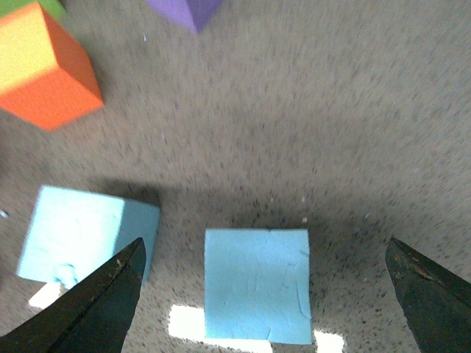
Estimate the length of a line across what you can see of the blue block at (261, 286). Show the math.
Real span ≈ 5.3 cm
Opposite edges: (205, 286), (308, 286)
Span in the image = 308 − 205 = 103 px
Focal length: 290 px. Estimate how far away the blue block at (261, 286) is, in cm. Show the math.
Distance = focal length × real span ÷ span in the image = 290 × 5.3 ÷ 103 = 14.9 cm
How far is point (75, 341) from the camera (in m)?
0.064
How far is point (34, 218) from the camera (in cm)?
18.0
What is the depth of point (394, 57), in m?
0.234
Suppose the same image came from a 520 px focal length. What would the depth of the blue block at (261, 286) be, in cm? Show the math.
Distance = focal length × real span ÷ span in the image = 520 × 5.3 ÷ 103 = 26.8 cm
